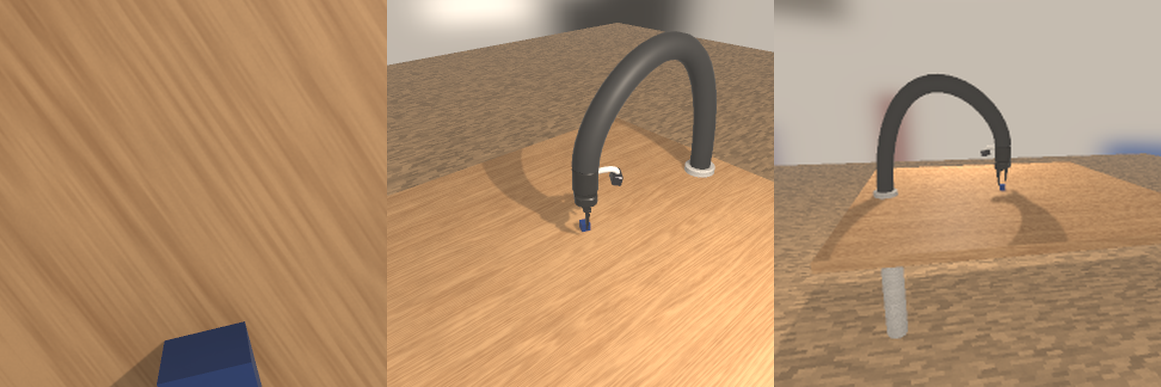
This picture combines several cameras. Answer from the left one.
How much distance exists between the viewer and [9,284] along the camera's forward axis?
0.14m

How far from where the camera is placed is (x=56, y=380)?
14.5 centimetres

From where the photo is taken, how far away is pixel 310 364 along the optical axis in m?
0.14

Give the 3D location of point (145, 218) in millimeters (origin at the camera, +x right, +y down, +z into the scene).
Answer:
(-12, 6, 136)

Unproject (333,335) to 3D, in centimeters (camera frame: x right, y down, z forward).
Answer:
(3.7, 3.8, 14.1)

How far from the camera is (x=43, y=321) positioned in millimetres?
142

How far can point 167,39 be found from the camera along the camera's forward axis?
128 mm

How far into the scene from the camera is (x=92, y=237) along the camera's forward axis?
0.14 meters

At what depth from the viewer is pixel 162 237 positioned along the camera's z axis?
0.449 ft

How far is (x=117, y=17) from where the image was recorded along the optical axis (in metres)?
0.13

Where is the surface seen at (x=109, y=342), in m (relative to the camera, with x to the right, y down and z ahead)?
(-0.023, 0.040, 0.143)

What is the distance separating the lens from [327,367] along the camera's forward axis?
142 mm
